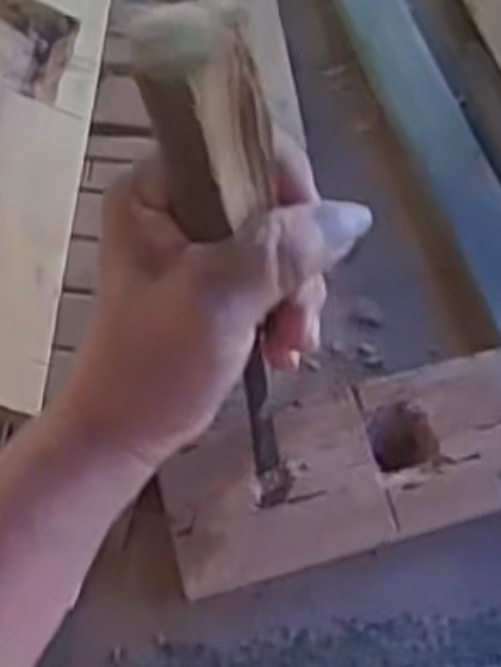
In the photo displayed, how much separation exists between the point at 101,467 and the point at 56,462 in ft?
0.044

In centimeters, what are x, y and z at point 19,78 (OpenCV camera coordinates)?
(-10.8, -11.9, 48.5)

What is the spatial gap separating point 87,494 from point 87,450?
0.016 m

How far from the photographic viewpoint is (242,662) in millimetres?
430

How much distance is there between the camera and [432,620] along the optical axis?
1.448ft

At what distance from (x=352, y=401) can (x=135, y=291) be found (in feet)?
0.564

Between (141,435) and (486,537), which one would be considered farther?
(486,537)

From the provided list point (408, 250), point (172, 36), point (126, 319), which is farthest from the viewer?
point (408, 250)

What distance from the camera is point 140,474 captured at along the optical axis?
0.334m

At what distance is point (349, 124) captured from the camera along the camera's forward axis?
1.803 feet

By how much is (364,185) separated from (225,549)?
0.203 metres

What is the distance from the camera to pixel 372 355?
0.492 metres

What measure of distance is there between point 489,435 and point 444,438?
2.0cm

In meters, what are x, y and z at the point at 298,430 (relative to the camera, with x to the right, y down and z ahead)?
(0.020, 0.041, 0.452)

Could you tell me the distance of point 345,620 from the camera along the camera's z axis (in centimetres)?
43.9

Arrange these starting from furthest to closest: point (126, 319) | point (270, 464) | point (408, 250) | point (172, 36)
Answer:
point (408, 250) > point (270, 464) > point (126, 319) > point (172, 36)

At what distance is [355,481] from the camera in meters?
0.444

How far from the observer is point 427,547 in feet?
1.493

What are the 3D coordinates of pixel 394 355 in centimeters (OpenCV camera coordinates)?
(6.8, 1.0, 49.5)

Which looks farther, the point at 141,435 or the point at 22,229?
the point at 22,229

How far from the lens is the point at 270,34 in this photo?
22.14 inches

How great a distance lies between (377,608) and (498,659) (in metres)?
0.053

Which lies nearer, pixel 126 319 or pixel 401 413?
pixel 126 319
